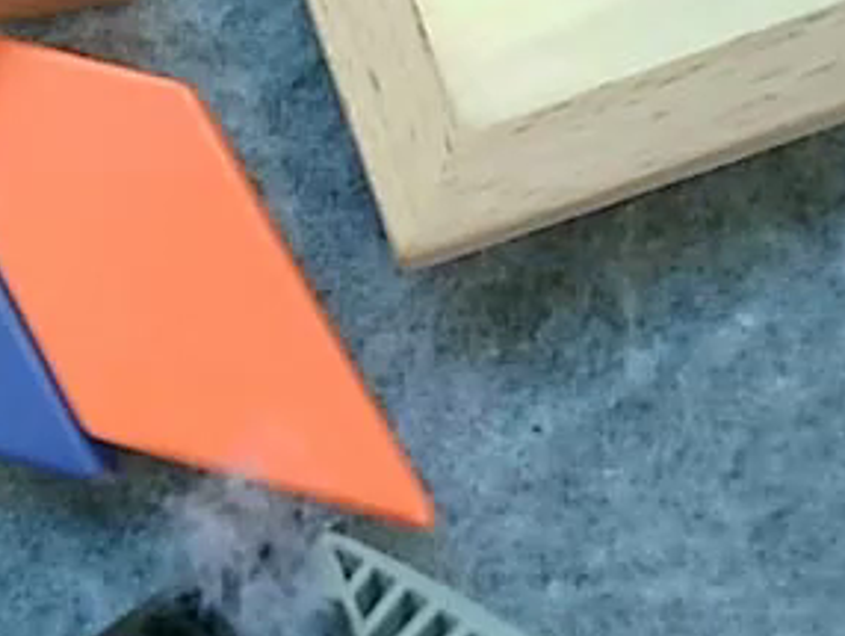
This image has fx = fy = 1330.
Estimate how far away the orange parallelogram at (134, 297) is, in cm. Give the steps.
Physical size ~ 2.5 cm
Endpoints: (42, 350), (270, 220)
Size in pixels = sqrt((270 - 42)**2 + (350 - 220)**2) = 262 px
Distance = focal length * physical size / size in pixels = 1330 * 2.5 / 262 = 12.7 cm
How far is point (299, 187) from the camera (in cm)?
13.6
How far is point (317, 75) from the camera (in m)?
0.136
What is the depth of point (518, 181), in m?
0.125
